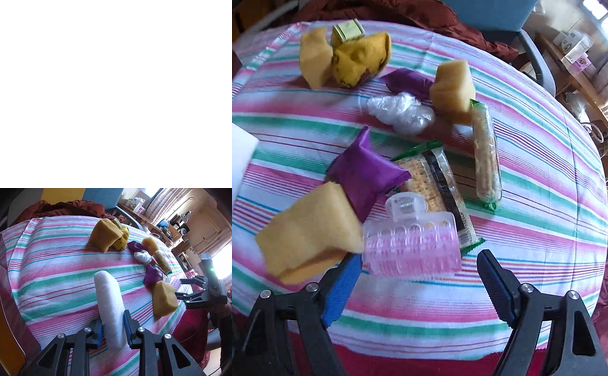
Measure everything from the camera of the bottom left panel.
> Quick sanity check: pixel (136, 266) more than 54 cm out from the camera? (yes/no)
no
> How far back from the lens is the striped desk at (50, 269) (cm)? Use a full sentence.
Measured from the camera, the striped desk at (50, 269) is 12.5 cm away.
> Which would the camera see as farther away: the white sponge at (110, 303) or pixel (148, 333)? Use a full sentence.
In terms of distance to the camera, between the white sponge at (110, 303) and pixel (148, 333) the larger belongs to the white sponge at (110, 303).
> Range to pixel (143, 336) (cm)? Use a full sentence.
The depth of pixel (143, 336) is 6.7 cm.
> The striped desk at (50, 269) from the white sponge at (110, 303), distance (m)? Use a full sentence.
Going straight from the striped desk at (50, 269) to the white sponge at (110, 303) covers 0.123 m.
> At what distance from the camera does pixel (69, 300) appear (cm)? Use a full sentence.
The distance from the camera to pixel (69, 300) is 12.1 cm.
